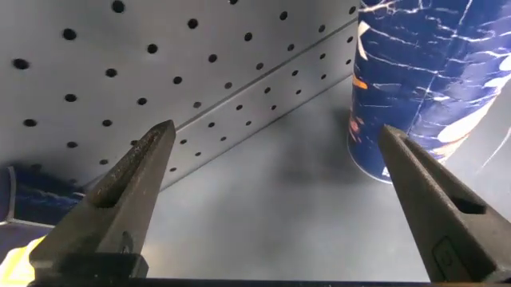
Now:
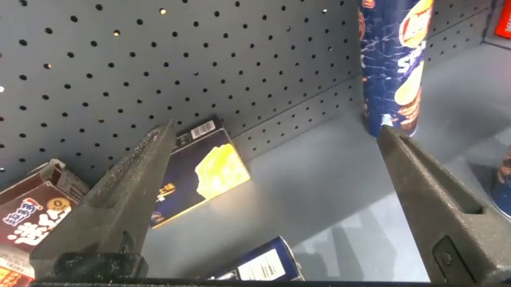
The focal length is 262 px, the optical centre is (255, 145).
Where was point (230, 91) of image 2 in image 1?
[24, 107]
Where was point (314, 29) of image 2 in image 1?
out of view
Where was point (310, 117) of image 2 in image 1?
[250, 117]
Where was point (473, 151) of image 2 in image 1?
out of view
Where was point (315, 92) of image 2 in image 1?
[253, 73]
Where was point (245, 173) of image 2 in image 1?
hidden
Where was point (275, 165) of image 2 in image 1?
[189, 213]
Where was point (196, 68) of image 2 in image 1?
out of view
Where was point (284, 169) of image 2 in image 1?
[204, 224]
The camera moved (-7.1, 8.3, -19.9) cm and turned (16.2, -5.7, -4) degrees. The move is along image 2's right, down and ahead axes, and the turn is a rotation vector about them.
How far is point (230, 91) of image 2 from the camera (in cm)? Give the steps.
Same point in image 1: (24, 107)
Lens distortion: small
Without the rotation = (24, 107) rotated by (-16.2, 5.7, 4) degrees = (69, 168)
Disparity in x = 69 − 230 = -161 px
Pixels from centre = 69 − 255 = -186 px
Depth = (focal length × move right − pixels from centre × move ahead) ÷ disparity = (262 × (-7.1) − (-186) × (-19.9)) ÷ (-161) = (-1860.2 − 3701.4) ÷ (-161) = -5561.6 ÷ (-161) = 34.5 cm
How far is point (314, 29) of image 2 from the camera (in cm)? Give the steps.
Same point in image 1: out of view, so can't triangulate
Depth ≈ 33.3 cm
